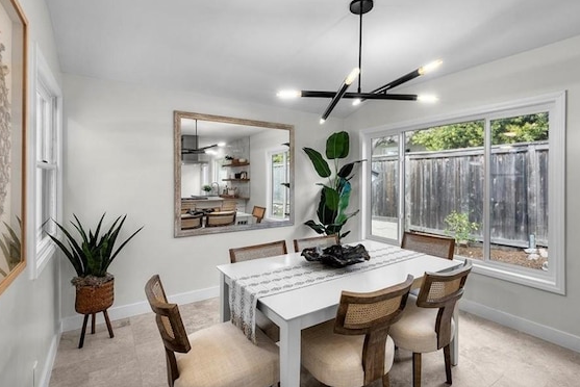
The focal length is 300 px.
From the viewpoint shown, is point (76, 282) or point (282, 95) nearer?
point (282, 95)

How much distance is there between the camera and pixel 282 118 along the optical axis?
4033mm

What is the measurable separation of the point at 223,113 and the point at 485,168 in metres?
2.97

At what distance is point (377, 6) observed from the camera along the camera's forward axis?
2.10 metres

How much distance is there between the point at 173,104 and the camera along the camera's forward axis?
3.23 meters

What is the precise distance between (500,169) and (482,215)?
52 centimetres

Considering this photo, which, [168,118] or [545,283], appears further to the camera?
[168,118]

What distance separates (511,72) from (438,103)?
71cm

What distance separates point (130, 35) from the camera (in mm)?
2355

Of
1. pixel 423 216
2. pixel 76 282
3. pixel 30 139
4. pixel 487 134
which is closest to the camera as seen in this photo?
pixel 30 139

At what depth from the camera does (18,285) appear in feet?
4.61

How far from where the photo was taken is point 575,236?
246 centimetres

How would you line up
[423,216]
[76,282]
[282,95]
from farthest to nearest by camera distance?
[423,216], [76,282], [282,95]

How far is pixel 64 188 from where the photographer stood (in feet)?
8.87

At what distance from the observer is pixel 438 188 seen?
356 centimetres

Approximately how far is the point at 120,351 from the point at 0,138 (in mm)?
2020

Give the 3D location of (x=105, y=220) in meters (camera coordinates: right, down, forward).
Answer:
(-1.79, 0.25, 2.91)

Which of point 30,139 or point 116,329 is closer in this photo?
point 30,139

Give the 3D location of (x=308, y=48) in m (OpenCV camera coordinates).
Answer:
(0.17, -1.34, 2.69)

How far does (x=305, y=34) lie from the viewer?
2.47 metres

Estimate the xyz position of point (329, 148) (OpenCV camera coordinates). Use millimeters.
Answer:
(552, -634, 4116)

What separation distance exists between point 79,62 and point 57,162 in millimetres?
897

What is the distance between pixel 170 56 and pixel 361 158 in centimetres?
283
